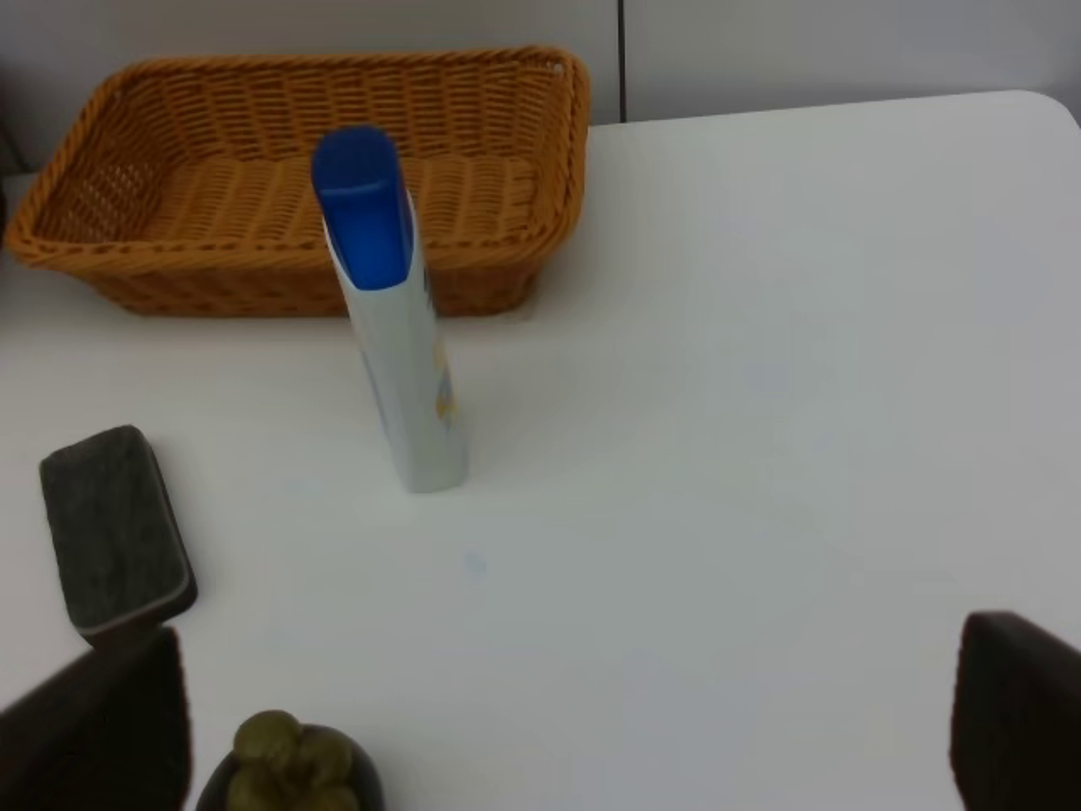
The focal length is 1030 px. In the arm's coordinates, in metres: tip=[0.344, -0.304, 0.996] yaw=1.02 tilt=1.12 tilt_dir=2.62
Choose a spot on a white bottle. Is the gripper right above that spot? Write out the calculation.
White bottle: pixel (369, 218)
Spot straight below the gripper: below the picture
Gap right in the picture ~ -0.064 m
Gap up in the picture ~ 0.230 m
Picture right, in the arm's axes = (cos(yaw), sin(yaw)) = (cos(1.02), sin(1.02)) = (0.523, 0.852)
Picture up, in the arm's axes = (-sin(yaw), cos(yaw)) = (-0.852, 0.523)
Move = gap right * picture right + gap up * picture up = -0.064 * (0.523, 0.852) + 0.230 * (-0.852, 0.523) = (-0.229, 0.066) m
Target = tip + move = (0.344, -0.304) + (-0.229, 0.066) = (0.115, -0.238) m
Distance to move = sqrt((-0.229)**2 + 0.066**2) = 0.238 m
Lined up (within 0.02 m)? 0.238 >= 0.02, so no
